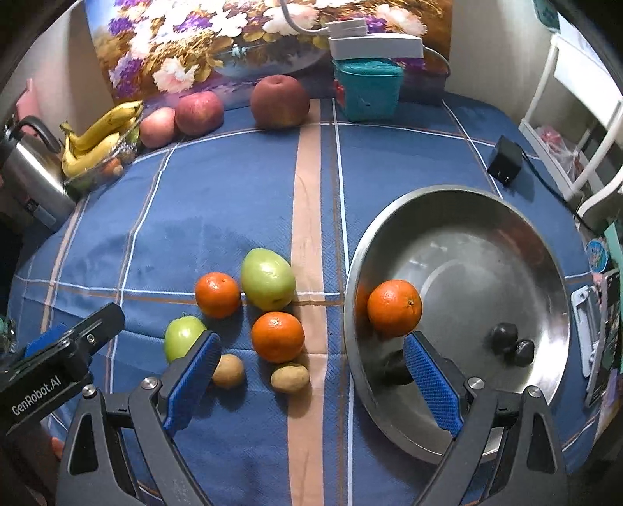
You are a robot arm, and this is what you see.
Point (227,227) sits 0.214 metres from the camera.
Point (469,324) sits 0.165 metres from the camera.
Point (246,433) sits 0.146 metres from the camera.
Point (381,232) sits 0.170 metres from the camera.
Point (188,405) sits 0.071 metres from the camera.
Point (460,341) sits 0.161 metres from the camera.
